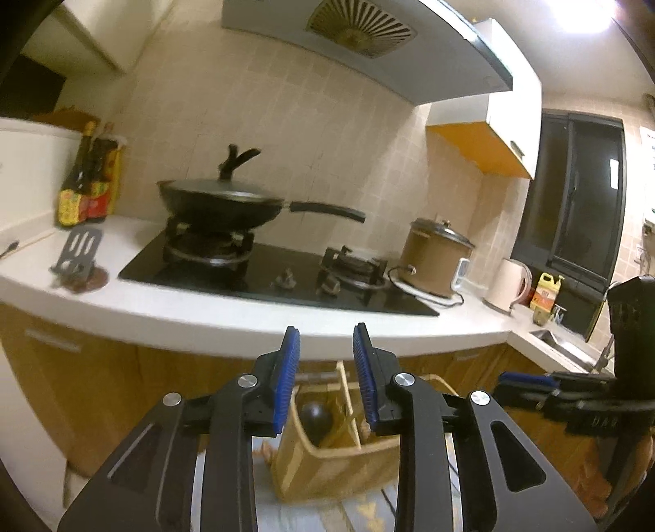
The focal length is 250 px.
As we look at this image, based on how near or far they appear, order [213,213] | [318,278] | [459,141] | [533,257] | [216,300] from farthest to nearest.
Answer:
[533,257], [459,141], [318,278], [213,213], [216,300]

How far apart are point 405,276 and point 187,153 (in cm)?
87.4

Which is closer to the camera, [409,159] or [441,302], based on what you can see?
[441,302]

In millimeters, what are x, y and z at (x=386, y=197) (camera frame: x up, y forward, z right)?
(312, 1019, 250)

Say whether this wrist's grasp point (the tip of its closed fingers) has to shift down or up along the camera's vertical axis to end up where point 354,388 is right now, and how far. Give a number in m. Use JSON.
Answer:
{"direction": "down", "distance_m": 0.079}

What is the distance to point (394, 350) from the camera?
45.3 cm

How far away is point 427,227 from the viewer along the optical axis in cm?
81.9

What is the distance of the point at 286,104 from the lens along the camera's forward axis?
0.74 m

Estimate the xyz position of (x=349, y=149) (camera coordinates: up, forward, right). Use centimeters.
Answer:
(46.8, 88.5, 8.5)

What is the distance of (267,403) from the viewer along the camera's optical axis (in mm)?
74

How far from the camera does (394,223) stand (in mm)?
1079

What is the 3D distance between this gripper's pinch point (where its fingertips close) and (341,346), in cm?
28.0

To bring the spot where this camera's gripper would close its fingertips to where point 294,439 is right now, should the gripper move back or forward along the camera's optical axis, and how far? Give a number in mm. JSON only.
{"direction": "forward", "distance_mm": 33}

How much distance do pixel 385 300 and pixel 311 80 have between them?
2.656 feet

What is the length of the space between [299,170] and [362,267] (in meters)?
0.43

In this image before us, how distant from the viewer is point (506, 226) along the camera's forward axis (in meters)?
1.14

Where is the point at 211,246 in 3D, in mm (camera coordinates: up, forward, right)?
(57, 524, -261)

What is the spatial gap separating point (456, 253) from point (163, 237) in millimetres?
894

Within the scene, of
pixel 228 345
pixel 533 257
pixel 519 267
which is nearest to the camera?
pixel 228 345

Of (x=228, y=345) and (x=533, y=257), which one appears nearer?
(x=228, y=345)

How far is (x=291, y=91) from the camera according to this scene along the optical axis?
724 millimetres

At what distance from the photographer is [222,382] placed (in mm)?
353

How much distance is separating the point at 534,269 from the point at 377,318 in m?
1.29

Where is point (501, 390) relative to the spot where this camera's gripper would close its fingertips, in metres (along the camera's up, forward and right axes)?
(-0.052, 0.006, 0.128)

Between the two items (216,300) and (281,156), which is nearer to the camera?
(216,300)

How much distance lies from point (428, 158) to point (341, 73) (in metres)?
0.55

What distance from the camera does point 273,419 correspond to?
6.8cm
